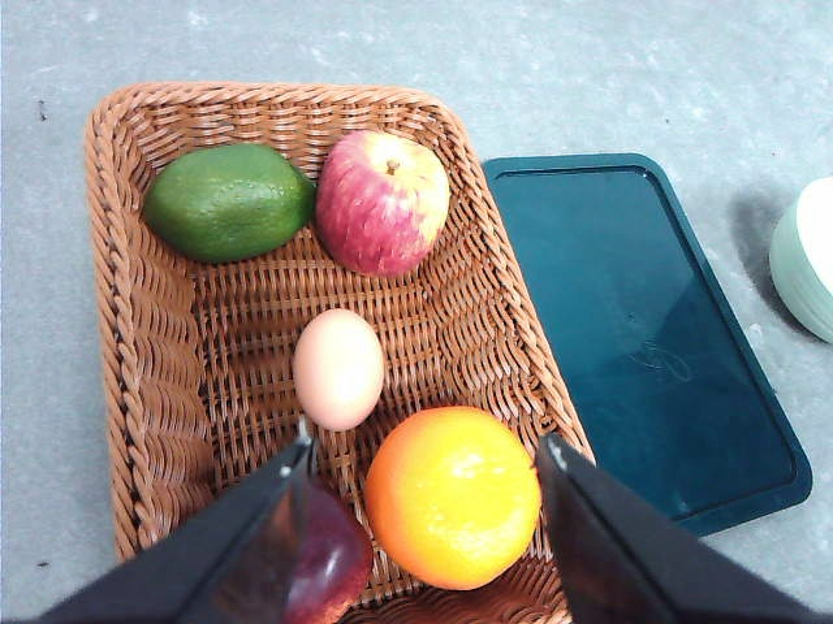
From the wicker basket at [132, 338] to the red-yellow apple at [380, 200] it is 12.7 cm.
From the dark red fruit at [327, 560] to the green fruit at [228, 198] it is 17.2 cm.
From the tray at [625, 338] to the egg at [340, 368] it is 20.7 cm.
